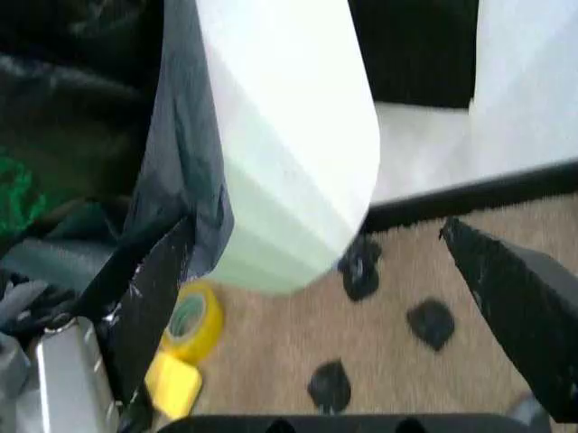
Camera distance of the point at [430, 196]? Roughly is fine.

21 in.

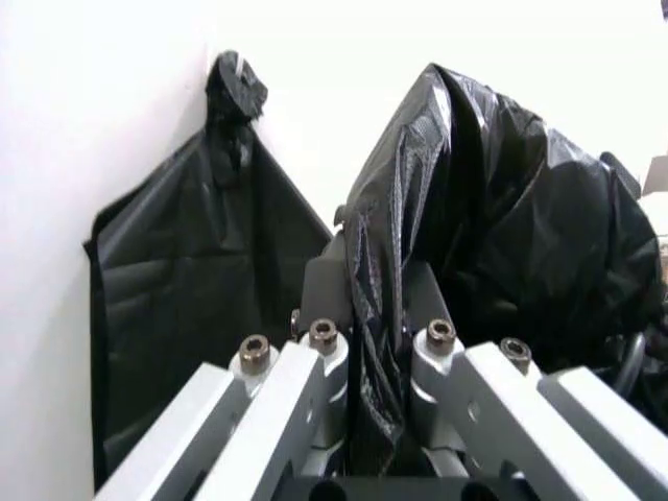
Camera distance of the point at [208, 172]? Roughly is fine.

16 in.

